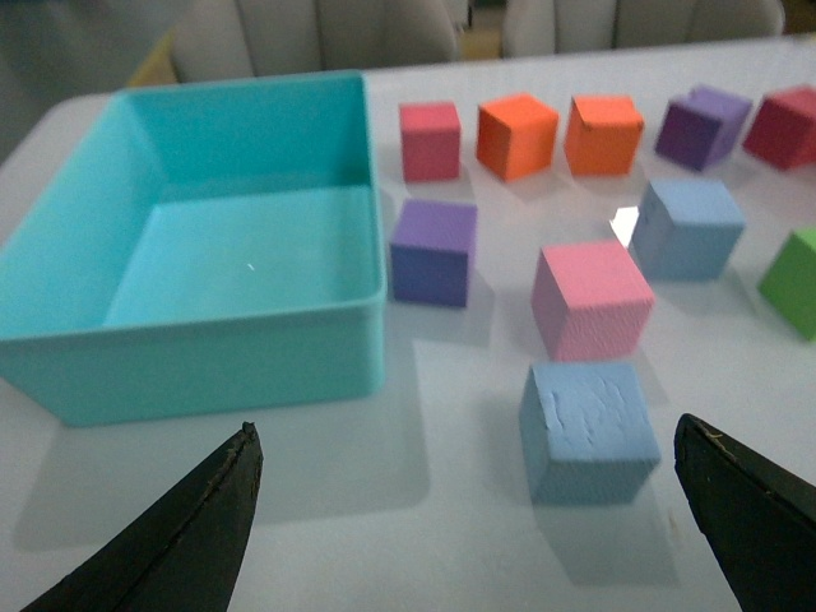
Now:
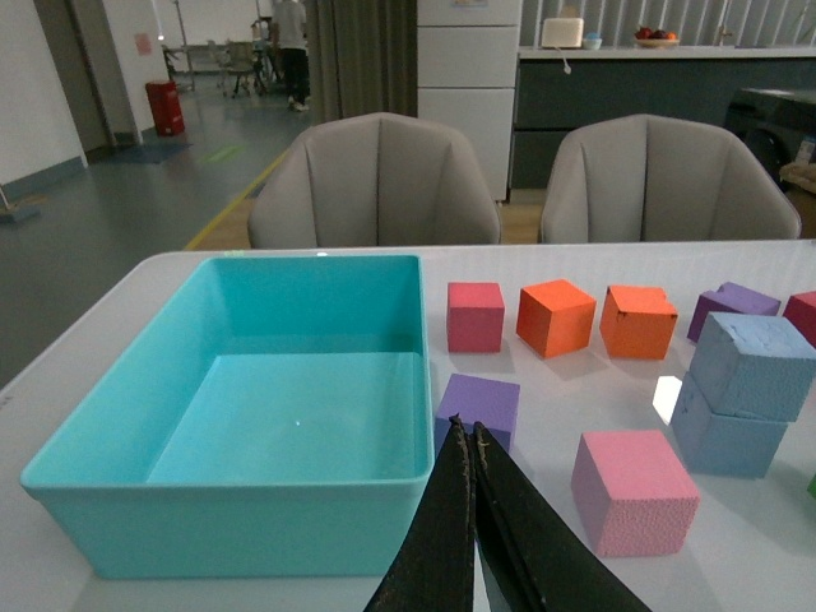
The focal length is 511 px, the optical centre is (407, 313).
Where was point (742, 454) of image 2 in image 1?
[699, 258]
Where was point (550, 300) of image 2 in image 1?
[509, 116]
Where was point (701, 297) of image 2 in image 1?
[671, 104]
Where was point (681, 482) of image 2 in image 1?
[637, 286]
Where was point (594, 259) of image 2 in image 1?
[560, 72]
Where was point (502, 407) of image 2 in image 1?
[460, 230]
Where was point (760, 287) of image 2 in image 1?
[736, 88]
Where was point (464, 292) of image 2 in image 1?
[417, 114]
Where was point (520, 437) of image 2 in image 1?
[480, 261]
